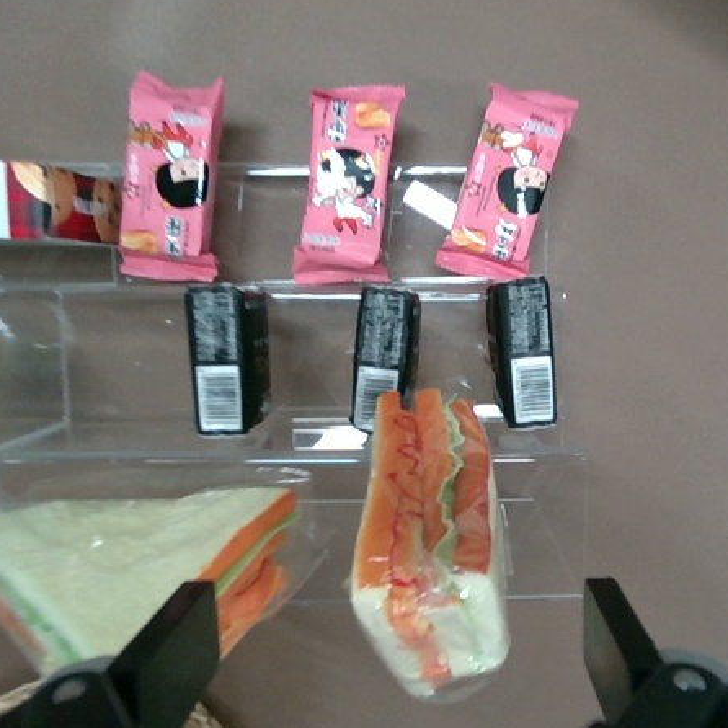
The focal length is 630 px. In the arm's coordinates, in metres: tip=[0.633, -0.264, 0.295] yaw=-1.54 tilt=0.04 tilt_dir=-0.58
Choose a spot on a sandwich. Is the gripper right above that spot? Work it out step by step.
Sandwich: at (430, 549)
Spot straight below the gripper: (416, 494)
Offset right in the picture ≈ 0.006 m
Offset up in the picture ≈ -0.012 m
Picture right, in the arm's axes = (cos(yaw), sin(yaw)) = (cos(-1.54), sin(-1.54)) = (0.031, -1.000)
Picture up, in the arm's axes = (-sin(yaw), cos(yaw)) = (1.000, 0.031)
Move = offset right × picture right + offset up × picture up = 0.006 × (0.031, -1.000) + (-0.012) × (1.000, 0.031) = (-0.012, -0.006) m
New position = tip + move = (0.633, -0.264) + (-0.012, -0.006) = (0.621, -0.270) m
Distance to move = √((-0.012)² + (-0.006)²) = 0.013 m
Lined up (within 0.02 m)? 0.013 < 0.02, so yes
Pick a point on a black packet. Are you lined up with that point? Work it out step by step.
Black packet: at (227, 315)
Spot straight below the gripper: (416, 494)
Offset right in the picture ≈ -0.091 m
Offset up in the picture ≈ 0.068 m
Picture right, in the arm's axes = (cos(yaw), sin(yaw)) = (cos(-1.54), sin(-1.54)) = (0.031, -1.000)
Picture up, in the arm's axes = (-sin(yaw), cos(yaw)) = (1.000, 0.031)
Move = offset right × picture right + offset up × picture up = -0.091 × (0.031, -1.000) + 0.068 × (1.000, 0.031) = (0.065, 0.093) m
New position = tip + move = (0.633, -0.264) + (0.065, 0.093) = (0.698, -0.171) m
Distance to move = √(0.065² + 0.093²) = 0.113 m
Lined up (within 0.02 m)? 0.113 ≥ 0.02, so no
